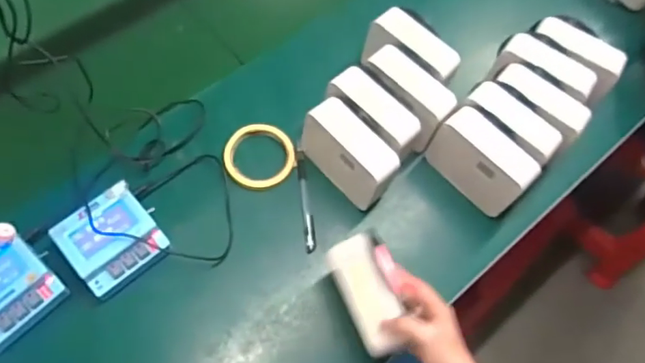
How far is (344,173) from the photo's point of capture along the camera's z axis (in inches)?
25.86

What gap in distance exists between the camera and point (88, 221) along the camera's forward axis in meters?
0.60

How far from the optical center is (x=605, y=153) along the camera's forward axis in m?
0.75

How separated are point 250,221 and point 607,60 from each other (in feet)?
1.71

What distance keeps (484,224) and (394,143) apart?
7.27 inches

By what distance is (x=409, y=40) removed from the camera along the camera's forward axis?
27.46 inches

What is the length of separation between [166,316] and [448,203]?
1.316 feet

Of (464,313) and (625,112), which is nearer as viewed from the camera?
(625,112)

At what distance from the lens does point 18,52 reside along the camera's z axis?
582 millimetres

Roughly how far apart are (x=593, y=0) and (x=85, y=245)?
89.3 centimetres

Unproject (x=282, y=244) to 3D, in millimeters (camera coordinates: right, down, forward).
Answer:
(-52, 81, 658)

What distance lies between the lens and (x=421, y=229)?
0.71m

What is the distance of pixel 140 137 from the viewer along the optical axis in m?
0.68

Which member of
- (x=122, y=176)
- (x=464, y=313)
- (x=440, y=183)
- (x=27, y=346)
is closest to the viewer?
(x=27, y=346)

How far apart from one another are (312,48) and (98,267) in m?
0.44

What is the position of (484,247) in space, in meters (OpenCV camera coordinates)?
(0.218, 0.090, 0.709)

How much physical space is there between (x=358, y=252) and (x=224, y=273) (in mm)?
178

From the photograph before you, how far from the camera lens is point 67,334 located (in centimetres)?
58.4

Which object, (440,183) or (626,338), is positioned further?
(626,338)

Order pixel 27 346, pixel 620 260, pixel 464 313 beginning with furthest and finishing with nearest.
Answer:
1. pixel 620 260
2. pixel 464 313
3. pixel 27 346

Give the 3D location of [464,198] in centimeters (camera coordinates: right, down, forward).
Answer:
(19.4, 2.4, 72.0)

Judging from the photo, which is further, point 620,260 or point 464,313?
point 620,260

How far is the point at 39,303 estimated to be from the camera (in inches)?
22.57
